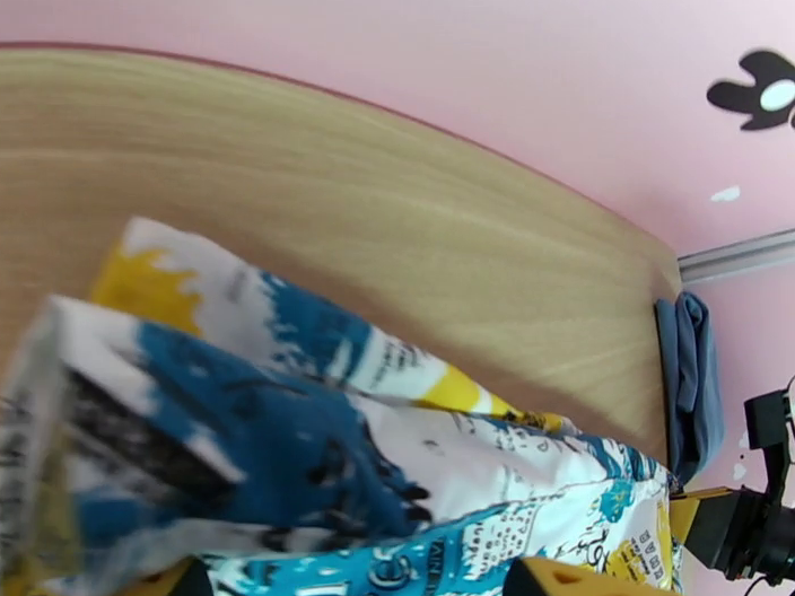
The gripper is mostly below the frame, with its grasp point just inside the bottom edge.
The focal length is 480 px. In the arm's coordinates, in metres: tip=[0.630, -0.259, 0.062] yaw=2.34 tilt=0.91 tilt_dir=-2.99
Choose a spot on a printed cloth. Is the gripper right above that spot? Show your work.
Printed cloth: pixel (288, 449)
Where the gripper would land: (290, 557)
Error right in the image ≈ -0.017 m
Error up in the image ≈ 0.028 m
Image right, in the arm's axes = (cos(yaw), sin(yaw)) = (cos(2.34), sin(2.34)) = (-0.696, 0.718)
Image up, in the arm's axes = (-sin(yaw), cos(yaw)) = (-0.718, -0.696)
Move = error right × image right + error up × image up = -0.017 × (-0.696, 0.718) + 0.028 × (-0.718, -0.696) = (-0.008, -0.032) m
Goal = tip + move = (0.630, -0.259) + (-0.008, -0.032) = (0.622, -0.291) m
Length of the move = √((-0.008)² + (-0.032)²) = 0.033 m
Lined up (within 0.02 m)? 0.033 ≥ 0.02, so no
